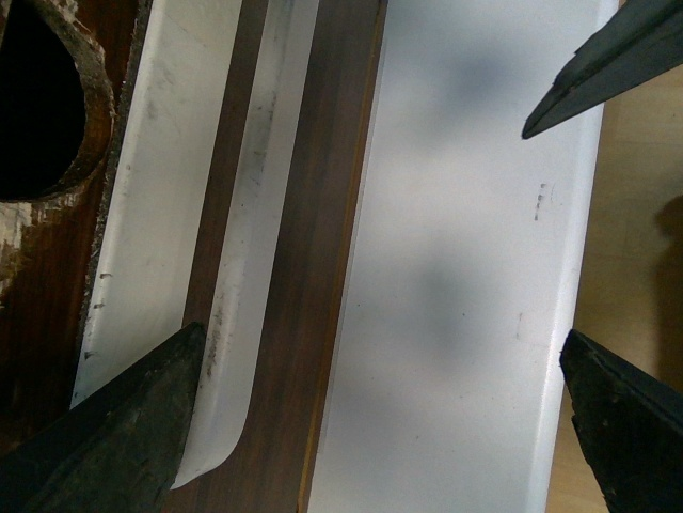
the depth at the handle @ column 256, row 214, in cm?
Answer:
It's 9.3 cm away.
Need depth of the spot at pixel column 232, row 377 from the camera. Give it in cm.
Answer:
The spot at pixel column 232, row 377 sits about 9.2 cm away.
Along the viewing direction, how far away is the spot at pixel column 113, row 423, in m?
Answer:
Approximately 0.068 m.
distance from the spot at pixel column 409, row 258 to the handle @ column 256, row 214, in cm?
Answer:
It comes to 17.0 cm.
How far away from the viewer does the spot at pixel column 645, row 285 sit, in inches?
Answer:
Close to 33.2 in.
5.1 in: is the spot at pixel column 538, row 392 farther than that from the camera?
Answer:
Yes
